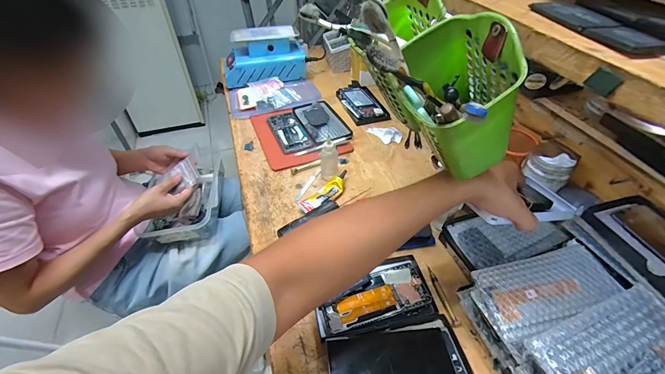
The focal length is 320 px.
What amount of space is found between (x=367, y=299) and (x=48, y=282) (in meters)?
0.544

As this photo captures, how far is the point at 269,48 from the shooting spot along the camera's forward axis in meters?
0.872

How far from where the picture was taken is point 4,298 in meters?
0.517

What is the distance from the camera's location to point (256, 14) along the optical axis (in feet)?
4.644

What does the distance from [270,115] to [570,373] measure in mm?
744

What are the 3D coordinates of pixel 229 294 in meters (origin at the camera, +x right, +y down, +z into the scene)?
(-0.083, 0.087, 0.257)

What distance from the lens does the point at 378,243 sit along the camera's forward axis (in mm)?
335

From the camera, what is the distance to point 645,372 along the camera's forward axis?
0.314 metres

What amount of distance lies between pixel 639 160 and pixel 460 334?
1.072ft

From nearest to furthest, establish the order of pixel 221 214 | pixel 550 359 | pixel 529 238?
pixel 550 359
pixel 529 238
pixel 221 214

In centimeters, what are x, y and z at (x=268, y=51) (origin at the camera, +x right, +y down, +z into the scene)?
(-17.9, -38.2, 89.4)

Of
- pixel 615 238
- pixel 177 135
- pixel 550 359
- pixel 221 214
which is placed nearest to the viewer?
pixel 550 359

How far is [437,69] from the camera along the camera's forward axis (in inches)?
12.38

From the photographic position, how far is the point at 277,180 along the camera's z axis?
2.221 ft

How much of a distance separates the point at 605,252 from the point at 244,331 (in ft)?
1.574

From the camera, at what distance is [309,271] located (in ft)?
1.024

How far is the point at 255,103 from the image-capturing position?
2.810 ft

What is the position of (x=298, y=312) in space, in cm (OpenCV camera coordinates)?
(-3.3, 12.4, 31.5)

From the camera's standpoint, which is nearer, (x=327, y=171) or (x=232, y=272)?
(x=232, y=272)

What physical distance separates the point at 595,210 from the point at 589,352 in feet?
0.684

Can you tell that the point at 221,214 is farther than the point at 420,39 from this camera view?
Yes

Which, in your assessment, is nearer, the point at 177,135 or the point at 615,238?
the point at 615,238

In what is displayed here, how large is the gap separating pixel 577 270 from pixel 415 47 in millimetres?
361
